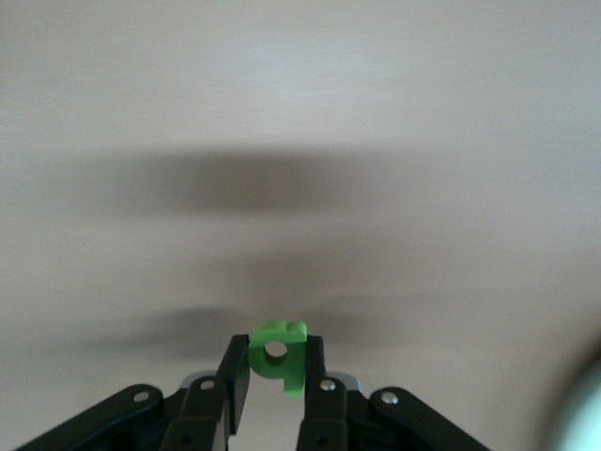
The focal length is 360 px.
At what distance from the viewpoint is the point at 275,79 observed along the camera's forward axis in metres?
0.162

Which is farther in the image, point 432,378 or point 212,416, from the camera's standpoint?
point 432,378

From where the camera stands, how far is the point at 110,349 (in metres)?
0.191

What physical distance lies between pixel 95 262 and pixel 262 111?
4.36 inches

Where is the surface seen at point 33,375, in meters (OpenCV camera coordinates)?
(-0.144, 0.079, 0.193)

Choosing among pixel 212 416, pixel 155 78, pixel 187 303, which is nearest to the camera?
pixel 212 416

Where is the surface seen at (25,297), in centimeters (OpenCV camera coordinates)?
(-14.0, 3.6, 18.2)

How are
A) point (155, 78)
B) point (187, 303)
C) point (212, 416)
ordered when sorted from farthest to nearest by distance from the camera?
point (187, 303) > point (155, 78) > point (212, 416)

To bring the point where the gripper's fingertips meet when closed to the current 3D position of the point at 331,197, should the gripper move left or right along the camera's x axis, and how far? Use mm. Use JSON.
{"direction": "right", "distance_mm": 25}

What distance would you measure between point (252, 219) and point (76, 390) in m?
0.136

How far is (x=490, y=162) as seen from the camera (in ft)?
0.572

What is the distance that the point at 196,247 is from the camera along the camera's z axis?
0.179 metres

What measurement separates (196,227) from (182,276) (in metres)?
0.027

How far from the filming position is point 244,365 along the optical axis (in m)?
0.146

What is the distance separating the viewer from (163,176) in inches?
6.70

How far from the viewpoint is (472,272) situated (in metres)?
0.188

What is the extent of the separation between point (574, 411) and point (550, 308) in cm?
6.4

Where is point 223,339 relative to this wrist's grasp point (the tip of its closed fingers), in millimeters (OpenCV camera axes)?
(-31, 0, 28)

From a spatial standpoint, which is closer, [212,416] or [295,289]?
[212,416]

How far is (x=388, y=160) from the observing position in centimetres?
17.2

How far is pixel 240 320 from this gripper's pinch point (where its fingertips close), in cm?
3.5

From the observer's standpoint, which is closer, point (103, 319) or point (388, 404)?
point (388, 404)

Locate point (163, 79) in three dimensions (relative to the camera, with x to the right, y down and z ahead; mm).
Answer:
(-62, -65, 160)

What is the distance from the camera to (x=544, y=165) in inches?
6.92

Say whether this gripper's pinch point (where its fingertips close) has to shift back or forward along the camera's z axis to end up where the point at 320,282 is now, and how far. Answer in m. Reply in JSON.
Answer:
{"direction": "forward", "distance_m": 0.022}

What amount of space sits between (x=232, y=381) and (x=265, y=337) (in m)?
0.026

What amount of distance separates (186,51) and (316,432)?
0.507 feet
